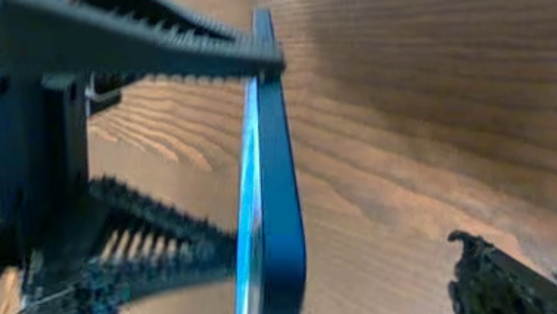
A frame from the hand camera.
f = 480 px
Question: Work out how much the end effector should move sideways and vertically to point at the phone seen at 271,211. Measure in inches. Reply in plain English.
Answer: Centering the claw on the phone seen at 271,211 means moving it 0.0 in right and 0.9 in up.

Question: Estimate depth: the phone seen at 271,211. Measure in inches. Reply in plain English.
Answer: Looking through the camera, the phone seen at 271,211 is about 3.2 in away.

